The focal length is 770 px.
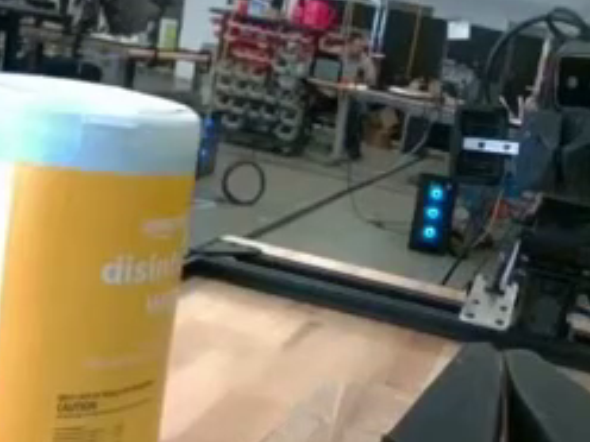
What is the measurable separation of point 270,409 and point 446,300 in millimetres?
252

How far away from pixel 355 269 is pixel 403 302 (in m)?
0.09

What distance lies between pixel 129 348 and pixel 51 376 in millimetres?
33

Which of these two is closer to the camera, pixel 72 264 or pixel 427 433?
pixel 427 433

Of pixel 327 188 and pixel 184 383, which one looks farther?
pixel 327 188

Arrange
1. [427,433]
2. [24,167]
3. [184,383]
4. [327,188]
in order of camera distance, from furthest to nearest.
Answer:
[327,188] > [184,383] > [24,167] > [427,433]

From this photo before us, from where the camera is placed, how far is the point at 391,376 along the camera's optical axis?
516 mm

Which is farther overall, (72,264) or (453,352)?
(453,352)

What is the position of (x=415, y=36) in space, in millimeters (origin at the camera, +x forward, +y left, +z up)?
(4391, -696, 1054)

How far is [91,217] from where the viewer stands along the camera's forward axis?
1.142 ft

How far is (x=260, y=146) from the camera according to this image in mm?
4675

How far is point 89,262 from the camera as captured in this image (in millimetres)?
346

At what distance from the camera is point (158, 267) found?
36.0cm

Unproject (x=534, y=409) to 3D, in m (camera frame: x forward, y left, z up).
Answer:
(0.083, -0.027, -0.021)

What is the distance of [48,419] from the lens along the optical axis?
34.5 centimetres

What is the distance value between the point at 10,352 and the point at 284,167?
4.02 metres

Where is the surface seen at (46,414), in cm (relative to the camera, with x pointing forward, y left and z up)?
(34.4, 10.3, -8.2)

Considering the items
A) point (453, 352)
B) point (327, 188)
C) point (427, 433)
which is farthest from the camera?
point (327, 188)

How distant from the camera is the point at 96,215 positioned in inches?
13.70

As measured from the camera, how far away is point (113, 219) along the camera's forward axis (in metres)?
0.35

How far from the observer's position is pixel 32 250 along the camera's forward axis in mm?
346
